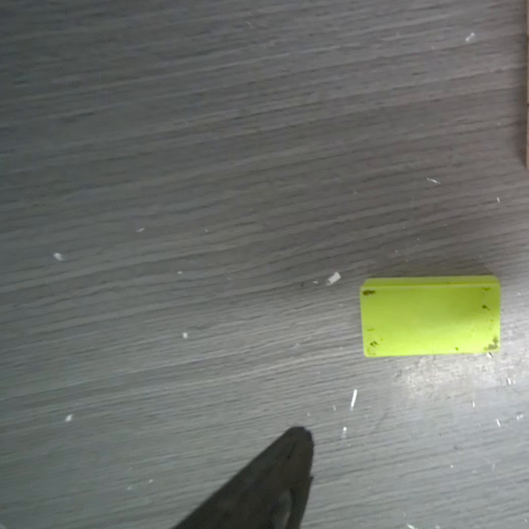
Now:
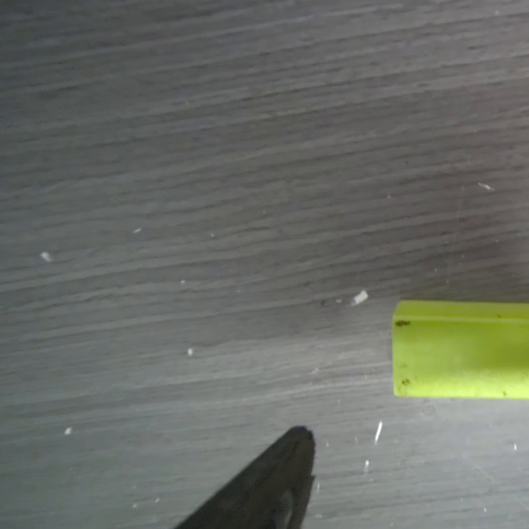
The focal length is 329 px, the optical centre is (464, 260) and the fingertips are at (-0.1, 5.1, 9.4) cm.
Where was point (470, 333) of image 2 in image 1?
[425, 297]
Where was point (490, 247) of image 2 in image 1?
[440, 230]
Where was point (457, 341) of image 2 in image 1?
[414, 304]
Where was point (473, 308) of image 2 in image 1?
[428, 279]
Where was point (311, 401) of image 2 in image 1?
[293, 373]
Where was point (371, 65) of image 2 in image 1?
[336, 89]
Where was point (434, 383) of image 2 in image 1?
[397, 343]
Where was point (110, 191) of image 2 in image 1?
[118, 197]
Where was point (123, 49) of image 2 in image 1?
[134, 82]
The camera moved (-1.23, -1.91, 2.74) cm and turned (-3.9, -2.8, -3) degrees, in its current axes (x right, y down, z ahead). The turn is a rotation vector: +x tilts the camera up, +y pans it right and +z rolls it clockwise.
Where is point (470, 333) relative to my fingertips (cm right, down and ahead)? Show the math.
Match in image 1: (425, 297)
Lens distortion: small
Without the rotation = (425, 297) rotated by (3.9, 2.8, 3) degrees = (440, 273)
Shift in y = 273 − 333 = -60 px
Pixels from centre = 273 − 260 = 13 px
Depth = (focal length × move down − pixels from centre × move ahead) ÷ shift = (329 × (-1.91) − 13 × 2.74) ÷ (-60) = (-628.39 − 35.62) ÷ (-60) = -664.01 ÷ (-60) = 11.1 cm
Right of the camera ≈ 0.2 cm
Down from the camera ≈ 2.3 cm
From the fingertips = (right, down, depth) − fingertips = (0.2, 2.3, 11.1) − (-0.1, 5.1, 9.4) = (0.3, -2.8, 1.7) cm
Is that point where the fingertips would close? no
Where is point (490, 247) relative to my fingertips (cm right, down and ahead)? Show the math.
Match in image 1: (440, 230)
Lens distortion: small
Without the rotation = (440, 230) rotated by (3.9, 2.8, 3) degrees = (458, 207)
Shift in y = 207 − 247 = -40 px
Pixels from centre = 207 − 260 = -53 px
Depth = (focal length × move down − pixels from centre × move ahead) ÷ shift = (329 × (-1.91) − (-53) × 2.74) ÷ (-40) = (-628.39 − (-145.22)) ÷ (-40) = -483.17 ÷ (-40) = 12.1 cm
Right of the camera = (x − centre x) × depth ÷ focal length = (490 − 464) × 12.1 ÷ 329 = 1.0 cm
Down from the camera = (y − centre y) × depth ÷ focal length = (247 − 260) × 12.1 ÷ 329 = -0.5 cm
From the fingertips = (right, down, depth) − fingertips = (1.0, -0.5, 12.1) − (-0.1, 5.1, 9.4) = (1.1, -5.6, 2.7) cm
Is that point where the fingertips would close? no
